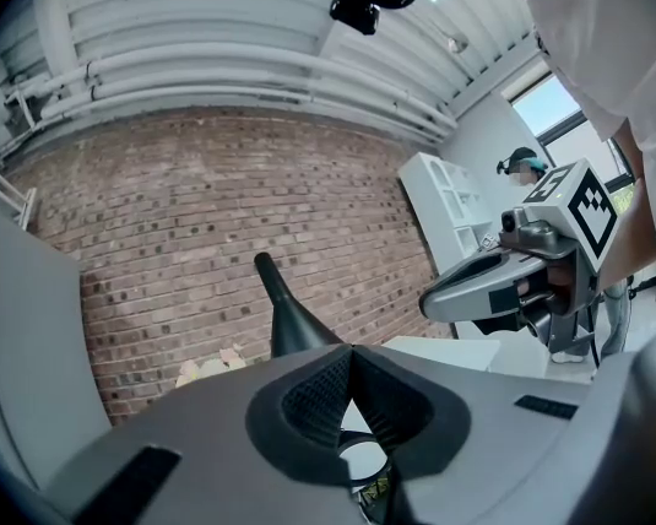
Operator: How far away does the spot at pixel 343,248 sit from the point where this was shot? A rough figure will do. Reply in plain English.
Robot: The depth is 114 centimeters.
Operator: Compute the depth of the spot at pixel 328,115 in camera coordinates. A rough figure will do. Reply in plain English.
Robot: Estimated at 151 centimeters.
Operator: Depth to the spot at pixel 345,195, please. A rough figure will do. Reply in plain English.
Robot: The spot at pixel 345,195 sits about 129 centimeters away.
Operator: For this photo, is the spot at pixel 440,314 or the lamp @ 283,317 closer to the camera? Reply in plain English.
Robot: I'd say the spot at pixel 440,314.
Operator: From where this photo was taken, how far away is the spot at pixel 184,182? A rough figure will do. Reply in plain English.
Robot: The spot at pixel 184,182 sits about 85 centimeters away.
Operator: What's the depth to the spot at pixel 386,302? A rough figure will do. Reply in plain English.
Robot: It's about 114 centimeters away.
